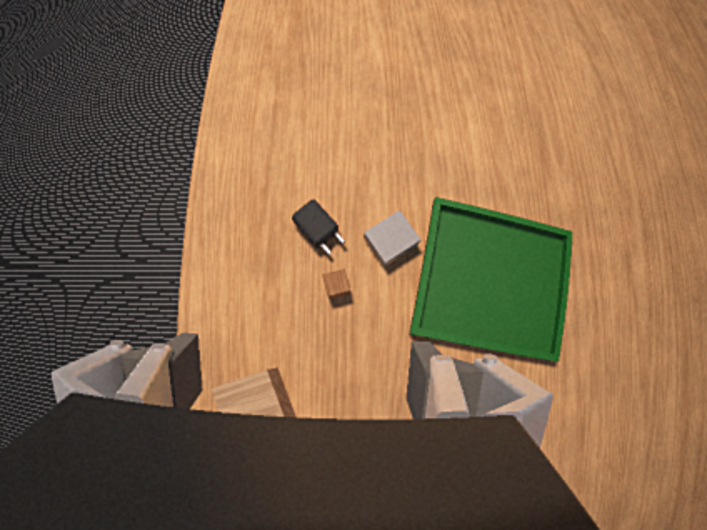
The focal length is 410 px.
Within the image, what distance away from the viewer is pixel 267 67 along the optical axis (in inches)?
20.02

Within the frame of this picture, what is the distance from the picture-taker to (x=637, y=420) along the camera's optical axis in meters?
0.41

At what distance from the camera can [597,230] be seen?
1.512 ft

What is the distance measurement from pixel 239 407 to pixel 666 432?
53.5 centimetres

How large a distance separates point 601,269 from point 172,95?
168.4cm

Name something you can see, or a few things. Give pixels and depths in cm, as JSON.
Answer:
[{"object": "plug", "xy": [315, 224], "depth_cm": 43.4}, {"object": "tray", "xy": [494, 282], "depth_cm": 44.4}, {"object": "block", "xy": [335, 284], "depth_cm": 42.2}]

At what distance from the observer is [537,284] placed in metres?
0.44

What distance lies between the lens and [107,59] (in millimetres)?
1591

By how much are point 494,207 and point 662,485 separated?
450 mm

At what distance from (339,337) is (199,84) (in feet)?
5.01

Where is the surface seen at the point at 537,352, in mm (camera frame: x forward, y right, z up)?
(416, 204, -95)

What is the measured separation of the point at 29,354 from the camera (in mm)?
1294

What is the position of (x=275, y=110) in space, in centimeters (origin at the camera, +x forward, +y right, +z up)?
(49.3, -9.7, 19.7)

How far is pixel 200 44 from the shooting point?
5.209 ft

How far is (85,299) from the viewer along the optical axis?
1345mm
